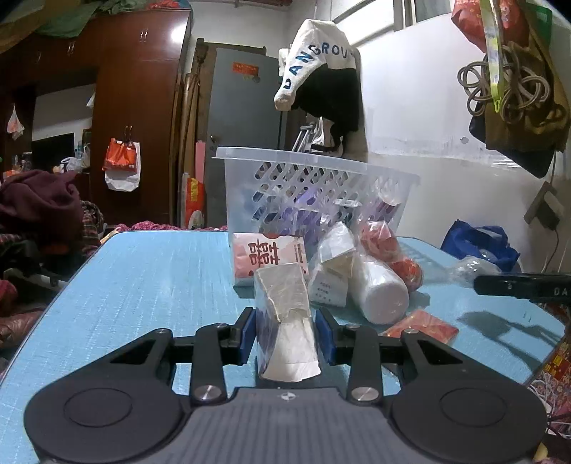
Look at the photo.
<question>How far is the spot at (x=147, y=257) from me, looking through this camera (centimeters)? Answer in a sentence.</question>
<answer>The spot at (x=147, y=257) appears at a camera distance of 29.7 cm.</answer>
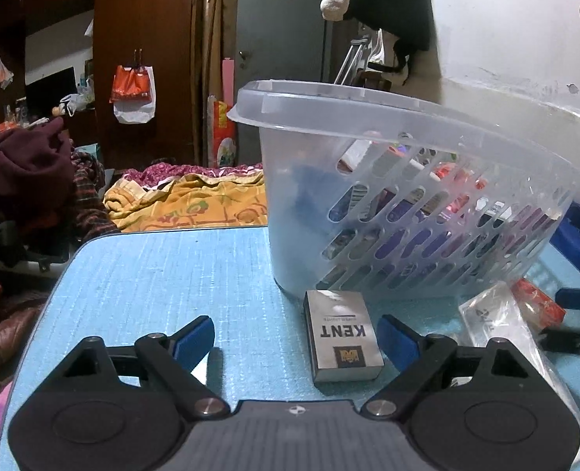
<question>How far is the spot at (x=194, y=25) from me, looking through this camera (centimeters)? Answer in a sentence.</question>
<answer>The spot at (x=194, y=25) appears at a camera distance of 166.1 cm.</answer>
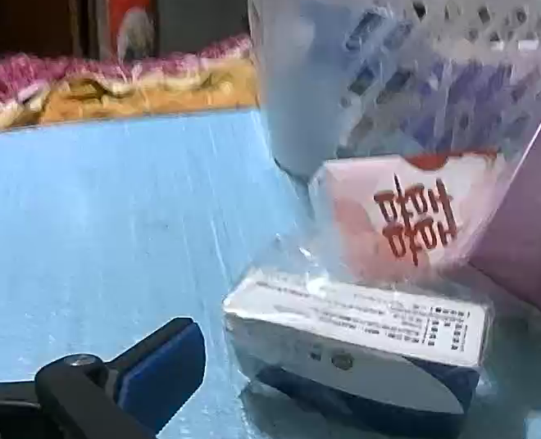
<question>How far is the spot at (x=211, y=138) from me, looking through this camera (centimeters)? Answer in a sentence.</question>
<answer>The spot at (x=211, y=138) appears at a camera distance of 33.9 cm.</answer>
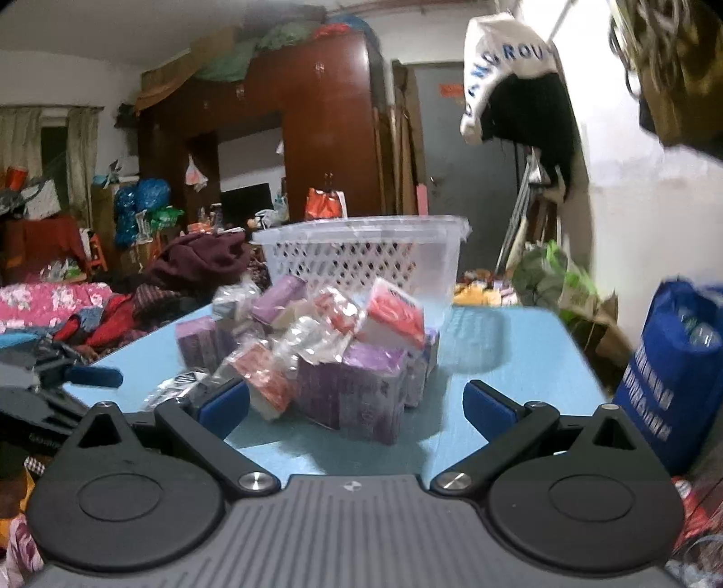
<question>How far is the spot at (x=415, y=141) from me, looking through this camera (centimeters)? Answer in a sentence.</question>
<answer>The spot at (x=415, y=141) appears at a camera distance of 264.9 cm.</answer>
